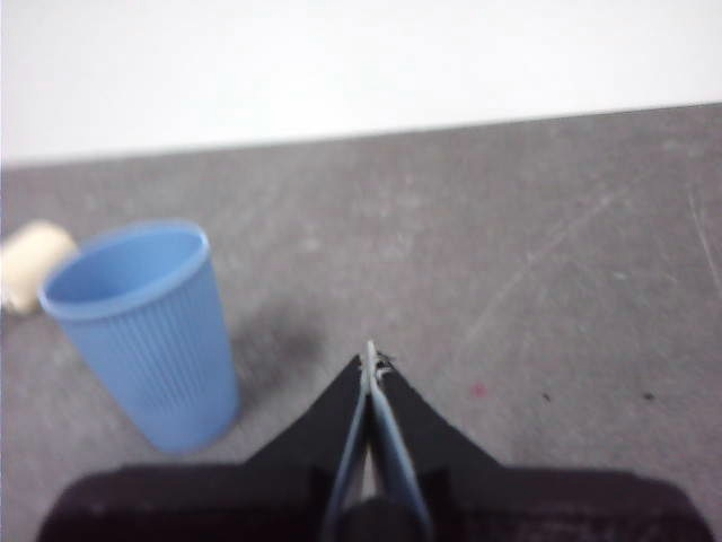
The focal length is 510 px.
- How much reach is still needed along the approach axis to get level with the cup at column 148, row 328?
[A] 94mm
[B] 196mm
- [A] 94mm
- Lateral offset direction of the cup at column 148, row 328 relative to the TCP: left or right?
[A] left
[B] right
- [A] left
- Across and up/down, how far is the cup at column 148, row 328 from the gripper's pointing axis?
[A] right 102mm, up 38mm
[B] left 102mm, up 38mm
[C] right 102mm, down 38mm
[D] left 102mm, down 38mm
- [D] left 102mm, down 38mm
